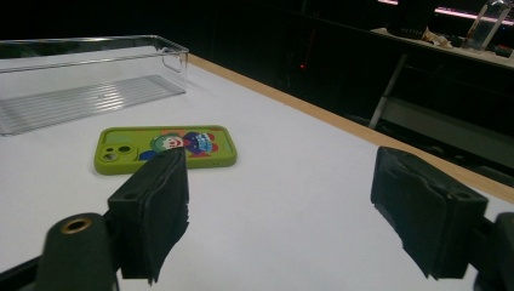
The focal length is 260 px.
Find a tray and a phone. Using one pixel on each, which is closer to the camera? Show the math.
Tray: pixel (72, 79), depth ~ 38.7 cm
Phone: pixel (129, 144), depth ~ 29.3 cm
Comparison: 29.3 < 38.7
Answer: phone
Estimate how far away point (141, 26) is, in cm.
111.9
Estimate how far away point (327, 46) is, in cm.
181.0
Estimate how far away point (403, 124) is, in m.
1.58
